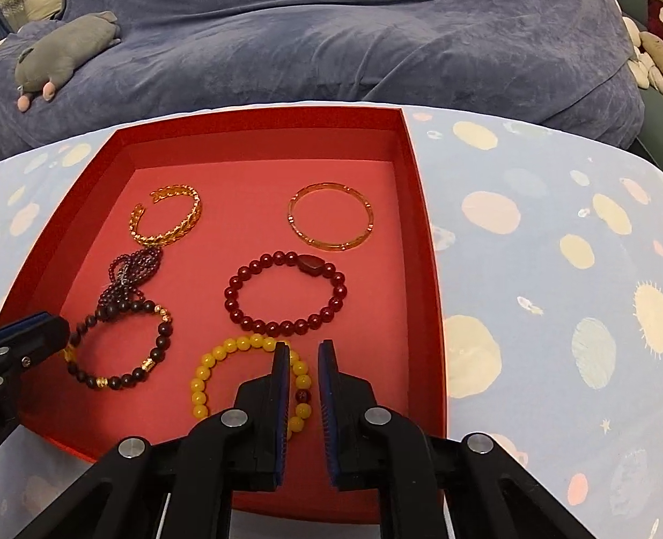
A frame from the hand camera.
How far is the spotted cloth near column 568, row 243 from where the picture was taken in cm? approx. 20.9 centimetres
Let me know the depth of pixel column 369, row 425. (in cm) approx. 7.2 centimetres
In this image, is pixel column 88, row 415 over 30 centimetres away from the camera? no
